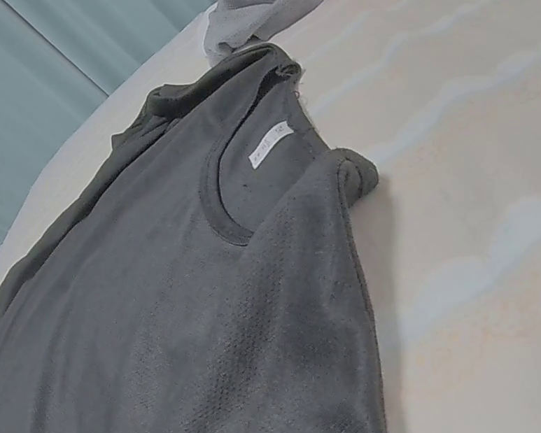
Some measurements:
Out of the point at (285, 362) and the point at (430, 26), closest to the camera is the point at (285, 362).
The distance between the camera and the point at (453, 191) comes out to 11.9 centimetres.
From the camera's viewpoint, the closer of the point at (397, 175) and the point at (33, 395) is the point at (397, 175).
